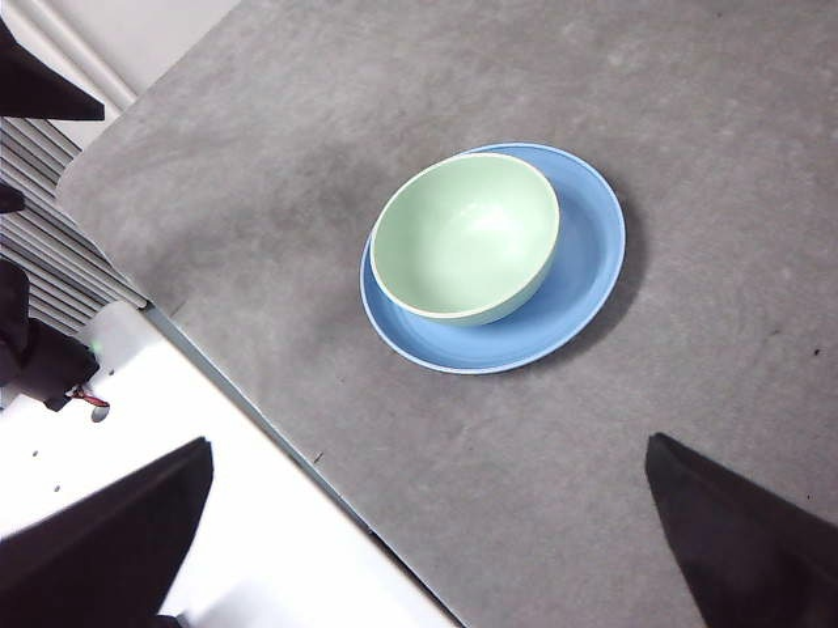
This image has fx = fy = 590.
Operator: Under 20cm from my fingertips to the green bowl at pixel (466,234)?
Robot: no
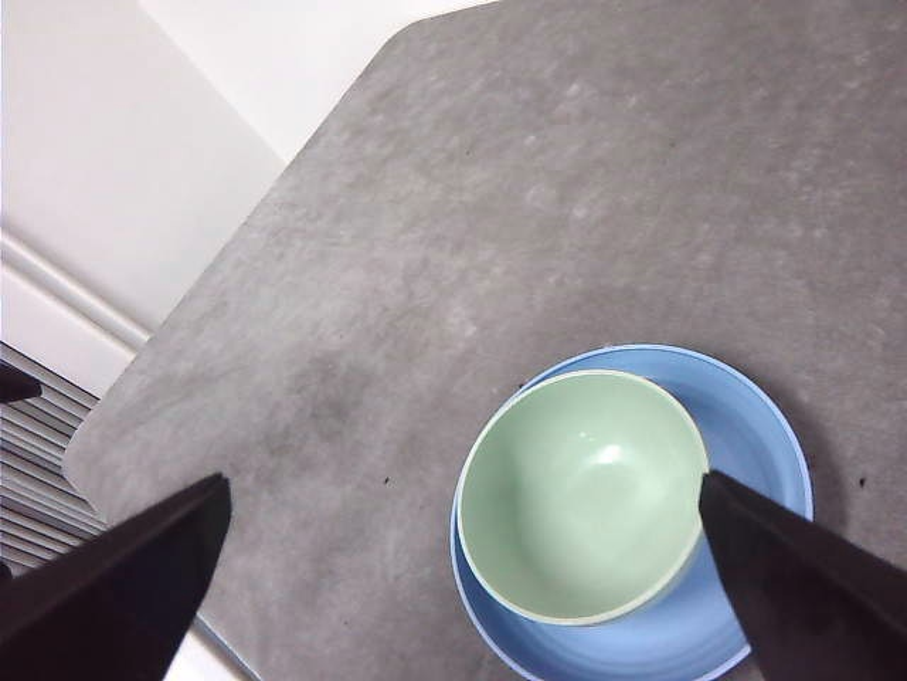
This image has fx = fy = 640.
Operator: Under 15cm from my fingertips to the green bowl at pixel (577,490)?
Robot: no
